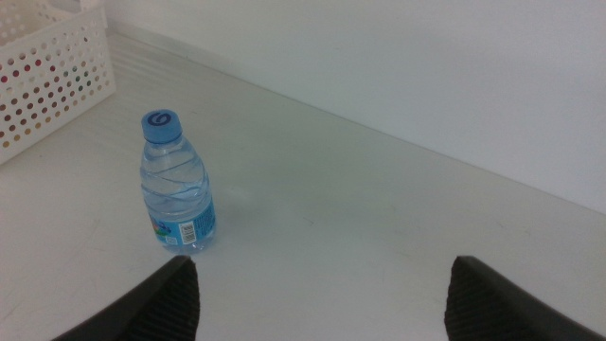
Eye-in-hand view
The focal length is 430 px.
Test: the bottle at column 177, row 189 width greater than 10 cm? no
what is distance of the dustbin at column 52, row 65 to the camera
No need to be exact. 55 cm
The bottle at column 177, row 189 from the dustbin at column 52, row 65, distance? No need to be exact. 30 cm
